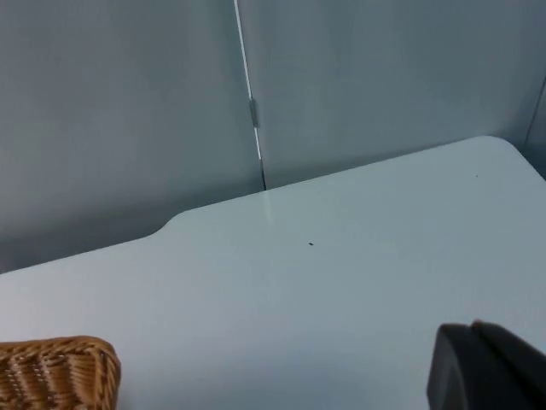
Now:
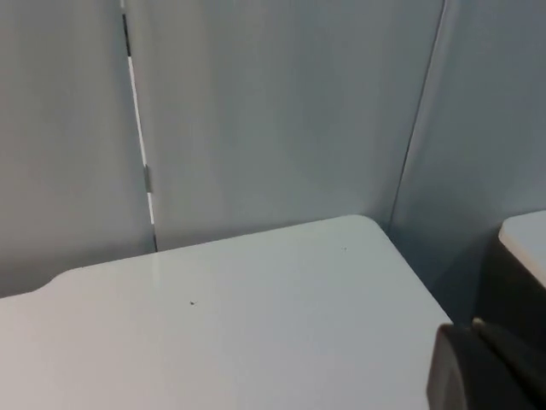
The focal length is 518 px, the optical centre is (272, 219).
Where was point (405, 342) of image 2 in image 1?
out of view
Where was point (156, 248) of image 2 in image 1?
[265, 187]
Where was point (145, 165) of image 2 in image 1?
[251, 98]
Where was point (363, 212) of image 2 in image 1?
[494, 132]
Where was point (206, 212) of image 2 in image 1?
[316, 144]
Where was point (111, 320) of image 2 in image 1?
[229, 264]
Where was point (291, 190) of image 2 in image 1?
[411, 112]
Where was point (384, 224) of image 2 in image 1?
[519, 143]
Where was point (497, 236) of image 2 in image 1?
out of view
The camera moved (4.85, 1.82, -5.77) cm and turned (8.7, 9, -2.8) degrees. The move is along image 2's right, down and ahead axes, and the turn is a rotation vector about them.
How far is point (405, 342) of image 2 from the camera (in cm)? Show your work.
In image 1: out of view, so can't triangulate
Estimated depth ≈ 67.1 cm
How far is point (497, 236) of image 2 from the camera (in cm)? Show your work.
In image 1: out of view, so can't triangulate
Estimated depth ≈ 101.3 cm
